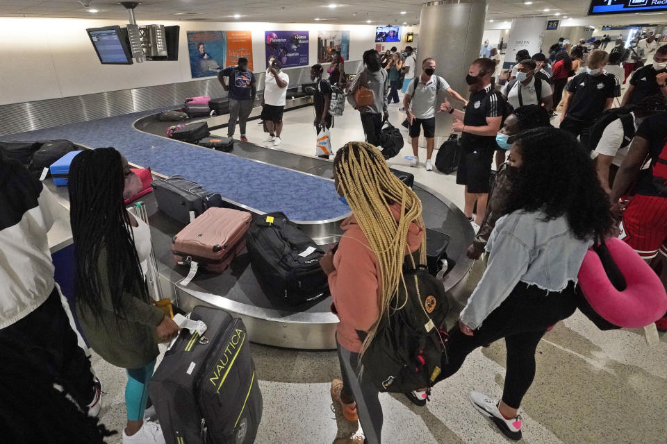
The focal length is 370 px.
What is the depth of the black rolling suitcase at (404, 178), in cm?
452.7
